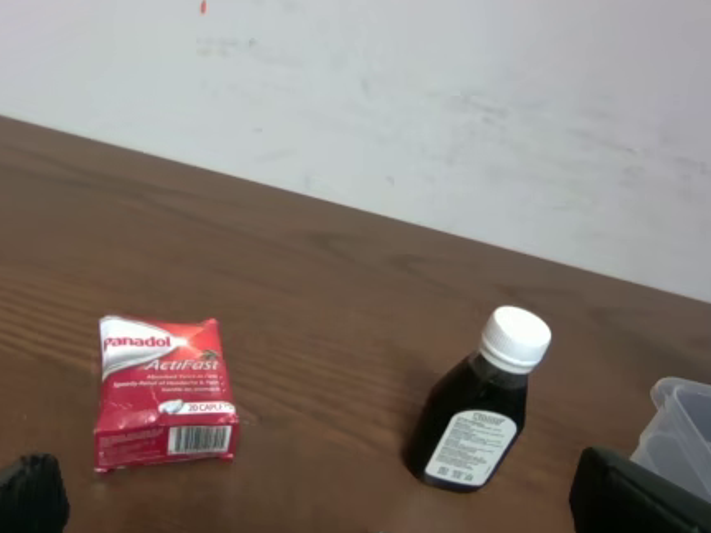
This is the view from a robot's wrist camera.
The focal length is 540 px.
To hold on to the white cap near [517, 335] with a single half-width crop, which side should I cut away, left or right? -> left
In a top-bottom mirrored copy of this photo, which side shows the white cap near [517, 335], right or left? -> right
